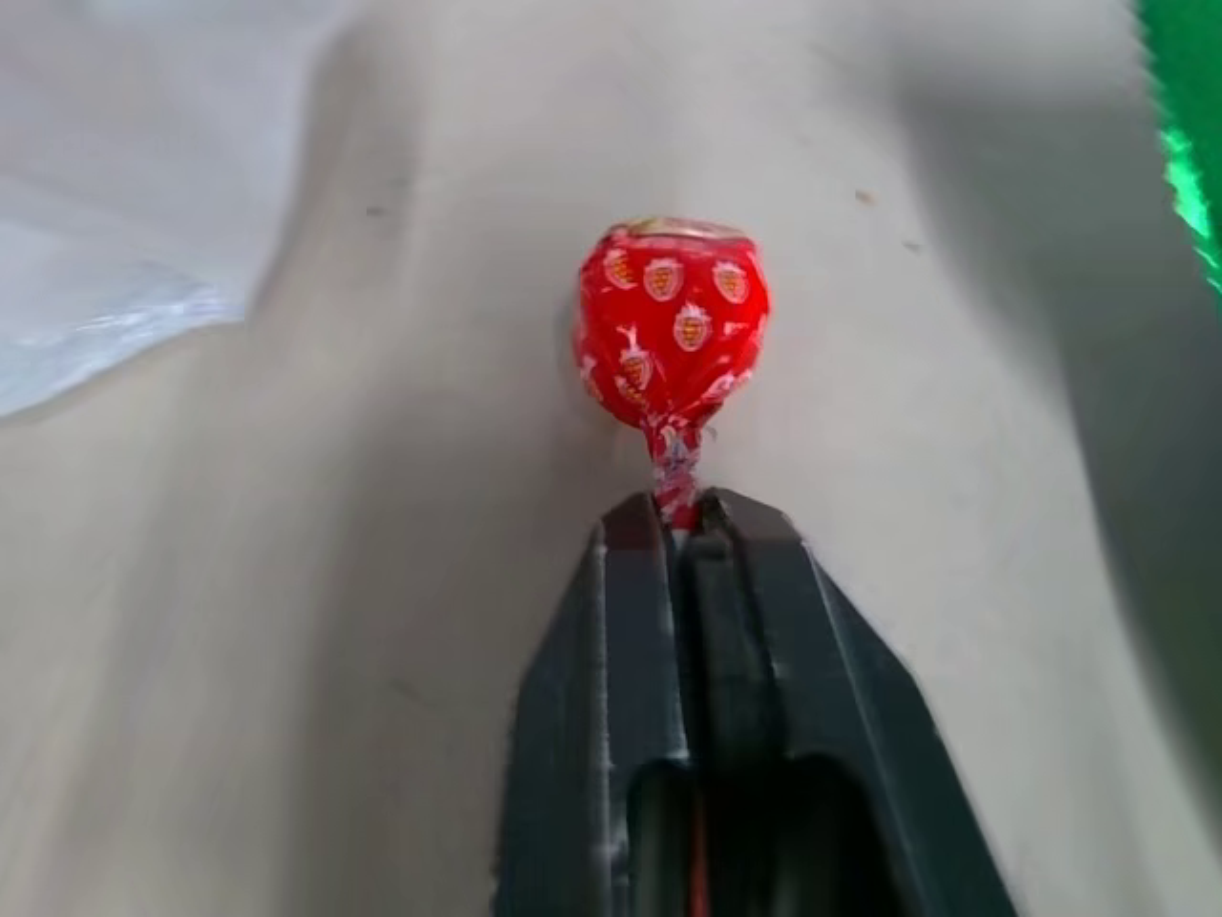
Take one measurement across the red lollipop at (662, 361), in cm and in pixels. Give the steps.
Actual span ≈ 2.3 cm
Edges: (577, 327), (733, 390)
Span in the image = √((733 - 577)² + (390 - 327)²) = 168 px
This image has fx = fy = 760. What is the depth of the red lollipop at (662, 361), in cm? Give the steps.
Depth = focal length × actual span / span in the image = 760 × 2.3 / 168 = 10.4 cm
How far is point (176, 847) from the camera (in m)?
0.09
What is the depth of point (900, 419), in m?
0.11
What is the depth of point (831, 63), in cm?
14.5
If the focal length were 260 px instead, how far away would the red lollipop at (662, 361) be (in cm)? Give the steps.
Depth = focal length × actual span / span in the image = 260 × 2.3 / 168 = 3.6 cm
